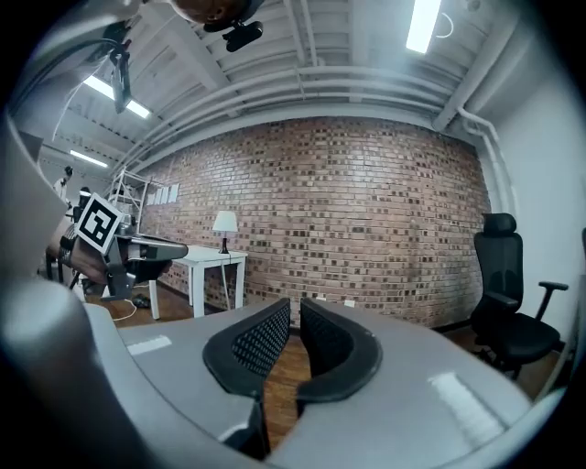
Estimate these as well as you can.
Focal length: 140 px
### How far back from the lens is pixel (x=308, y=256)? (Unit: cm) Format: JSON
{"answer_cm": 120.4}

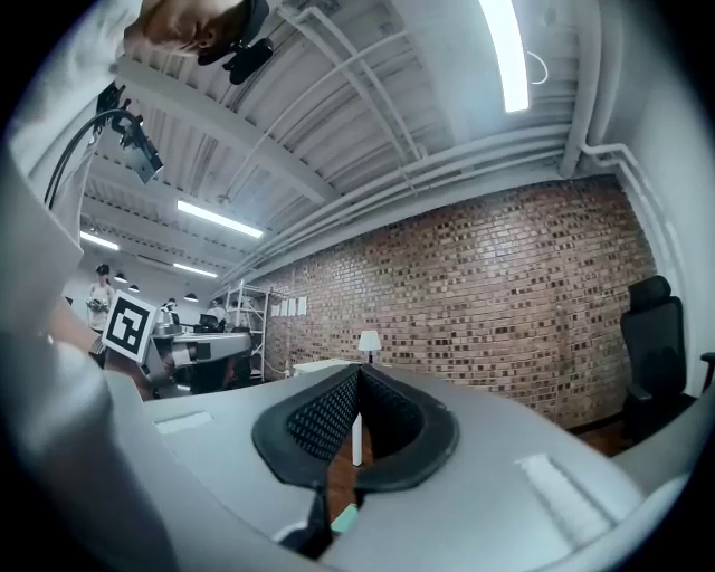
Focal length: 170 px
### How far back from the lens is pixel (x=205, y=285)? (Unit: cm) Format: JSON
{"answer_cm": 456.0}

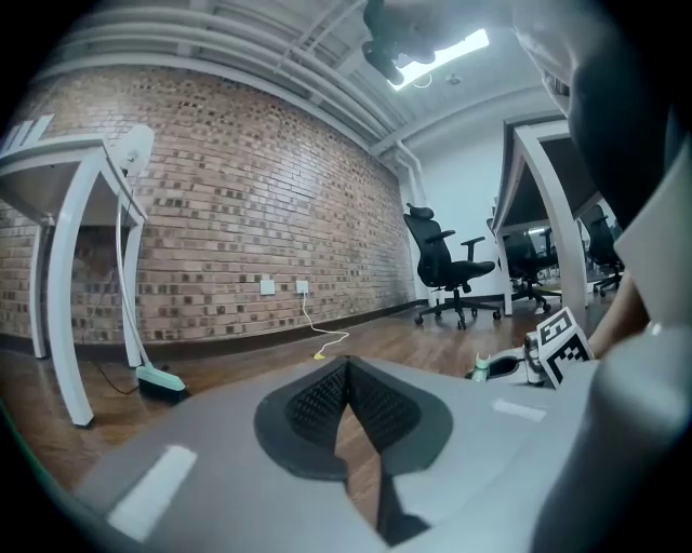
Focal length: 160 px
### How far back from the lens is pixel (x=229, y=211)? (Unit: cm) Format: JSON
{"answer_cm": 85.7}

